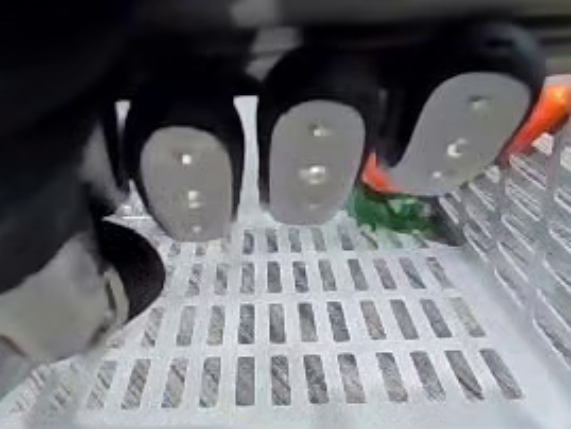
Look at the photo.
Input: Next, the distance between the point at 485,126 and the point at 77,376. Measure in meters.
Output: 0.235 metres
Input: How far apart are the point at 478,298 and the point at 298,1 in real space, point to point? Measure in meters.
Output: 0.278 metres
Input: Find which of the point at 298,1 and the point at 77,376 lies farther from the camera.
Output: the point at 77,376
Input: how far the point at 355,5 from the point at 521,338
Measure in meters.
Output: 0.257 metres
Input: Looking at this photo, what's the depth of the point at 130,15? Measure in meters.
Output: 0.064 metres
